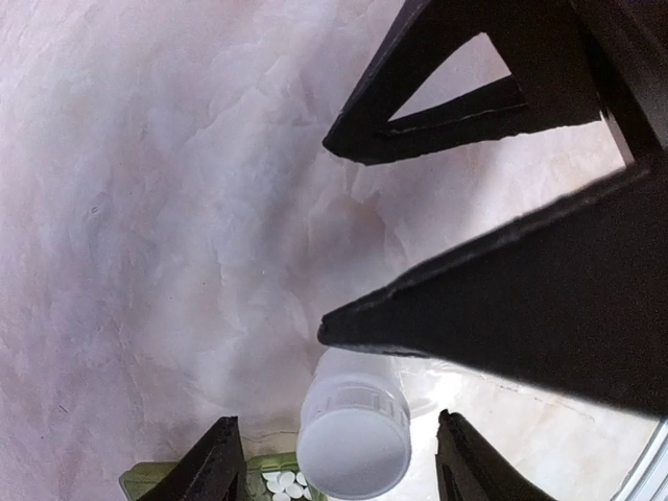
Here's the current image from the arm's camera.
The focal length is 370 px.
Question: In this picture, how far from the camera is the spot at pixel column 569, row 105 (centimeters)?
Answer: 7.5 cm

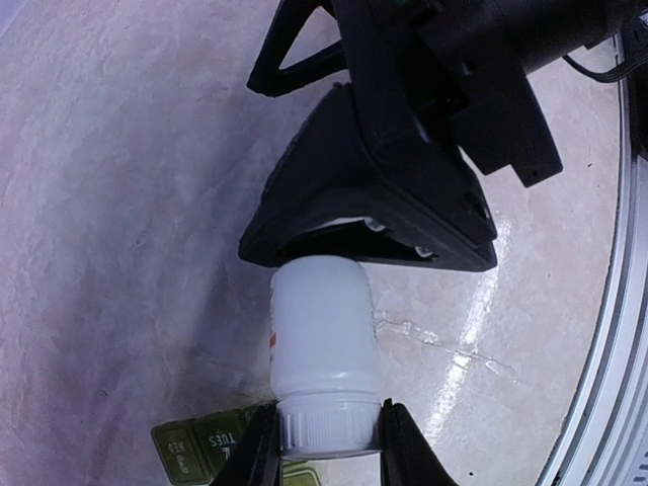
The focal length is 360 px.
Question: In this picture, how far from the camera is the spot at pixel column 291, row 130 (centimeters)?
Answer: 22.5 cm

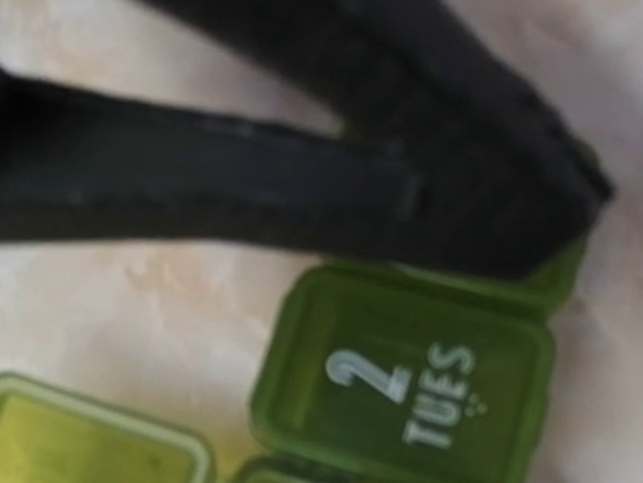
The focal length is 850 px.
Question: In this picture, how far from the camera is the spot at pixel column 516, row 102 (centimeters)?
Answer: 6.8 cm

